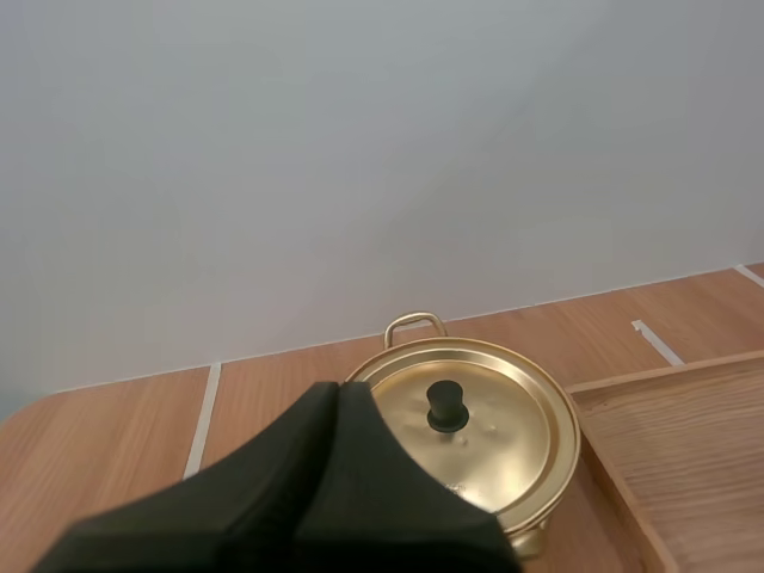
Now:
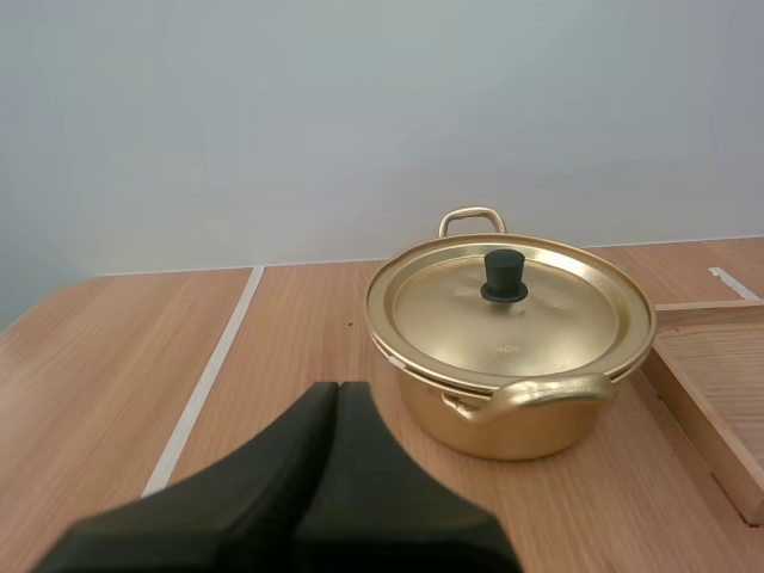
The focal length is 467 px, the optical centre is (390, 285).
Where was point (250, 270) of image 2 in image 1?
[207, 369]
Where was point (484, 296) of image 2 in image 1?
[430, 425]
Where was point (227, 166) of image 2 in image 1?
[172, 279]
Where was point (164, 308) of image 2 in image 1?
[126, 427]
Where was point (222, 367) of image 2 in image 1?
hidden
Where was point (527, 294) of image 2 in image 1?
[468, 419]
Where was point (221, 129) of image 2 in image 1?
[161, 247]
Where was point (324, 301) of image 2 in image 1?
[284, 401]
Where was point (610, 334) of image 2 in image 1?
[543, 452]
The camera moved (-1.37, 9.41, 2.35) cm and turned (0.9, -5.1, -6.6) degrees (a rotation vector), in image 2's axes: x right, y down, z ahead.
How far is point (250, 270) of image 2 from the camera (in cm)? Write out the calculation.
Match in image 1: (207, 369)
Lens distortion: small
Corrected for the turn = (207, 369) rotated by (-0.9, 5.1, 6.6) degrees = (244, 355)
Shift in y = 355 - 270 = 85 px
Pixels from centre = 355 - 285 = 70 px
Depth = (focal length × move down - pixels from centre × move ahead) / shift = (467 × 9.41 - 70 × 2.35) / 85 = (4394.47 - 164.5) / 85 = 4229.97 / 85 = 49.8 cm
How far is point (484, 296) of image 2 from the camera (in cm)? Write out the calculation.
Match in image 1: (430, 425)
Lens distortion: small
Corrected for the turn = (430, 425) rotated by (-0.9, 5.1, 6.6) degrees = (455, 441)
Shift in y = 441 - 296 = 145 px
Pixels from centre = 441 - 285 = 156 px
Depth = (focal length × move down - pixels from centre × move ahead) / shift = (467 × 9.41 - 156 × 2.35) / 145 = (4394.47 - 366.6) / 145 = 4027.87 / 145 = 27.8 cm
